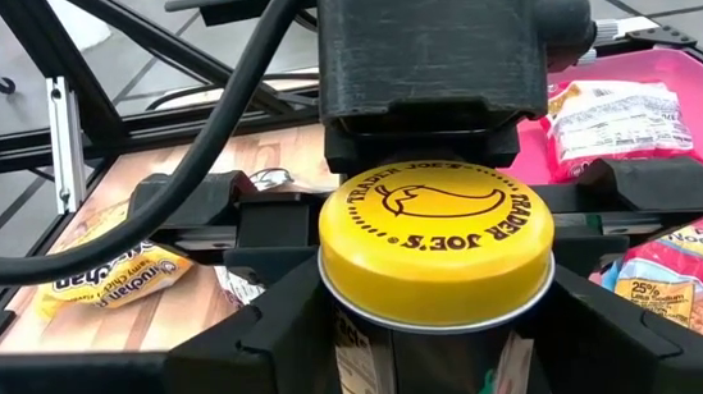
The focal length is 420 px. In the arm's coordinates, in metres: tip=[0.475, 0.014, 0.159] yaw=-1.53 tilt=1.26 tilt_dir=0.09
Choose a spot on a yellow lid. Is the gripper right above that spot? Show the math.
Yellow lid: at (436, 251)
Spot straight below the gripper: (435, 272)
Error right in the image ≈ 0.001 m
Error up in the image ≈ -0.022 m, ignoring height (the point only appears above the landing spot because of the viewpoint)
Image right, in the arm's axes = (cos(yaw), sin(yaw)) = (cos(-1.53), sin(-1.53)) = (0.041, -0.999)
Image up, in the arm's axes = (-sin(yaw), cos(yaw)) = (0.999, 0.041)
Move = error right × image right + error up × image up = 0.001 × (0.041, -0.999) + (-0.022) × (0.999, 0.041) = (-0.022, -0.002) m
Goal = tip + move = (0.475, 0.014) + (-0.022, -0.002) = (0.453, 0.012) m
Distance to move = √((-0.022)² + (-0.002)²) = 0.022 m
Lined up (within 0.02 m)? 0.022 ≥ 0.02, so no
